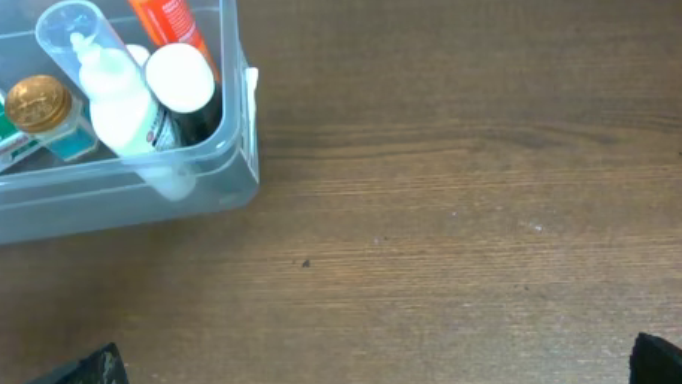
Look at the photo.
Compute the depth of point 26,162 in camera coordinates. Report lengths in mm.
about 368 millimeters

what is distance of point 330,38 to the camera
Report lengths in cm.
about 38.8 centimeters

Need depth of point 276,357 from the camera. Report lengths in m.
about 0.300 meters

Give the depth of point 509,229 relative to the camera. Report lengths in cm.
about 31.8 centimeters

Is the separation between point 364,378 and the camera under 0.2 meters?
no

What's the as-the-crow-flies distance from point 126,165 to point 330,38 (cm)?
about 20.5 centimeters

